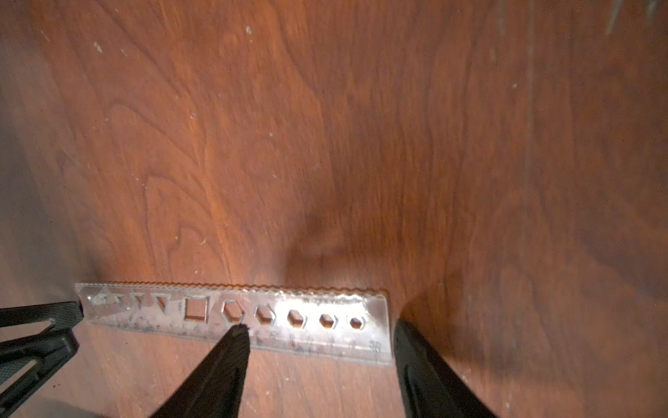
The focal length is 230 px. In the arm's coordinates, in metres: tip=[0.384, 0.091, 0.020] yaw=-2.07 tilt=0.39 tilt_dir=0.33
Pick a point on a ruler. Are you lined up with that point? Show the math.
Ruler: at (318, 323)
Going straight down, the gripper lands at: (332, 323)
Gap right in the picture ≈ -0.006 m
Gap up in the picture ≈ -0.001 m
Picture right, in the arm's axes = (cos(yaw), sin(yaw)) = (cos(-2.07), sin(-2.07)) = (-0.479, -0.878)
Picture up, in the arm's axes = (-sin(yaw), cos(yaw)) = (0.878, -0.479)
Move = gap right × picture right + gap up × picture up = -0.006 × (-0.479, -0.878) + (-0.001) × (0.878, -0.479) = (0.002, 0.006) m
Goal = tip + move = (0.384, 0.091) + (0.002, 0.006) = (0.386, 0.097) m
Distance to move = √(0.002² + 0.006²) = 0.006 m
Lined up (within 0.02 m)? 0.006 < 0.02, so yes
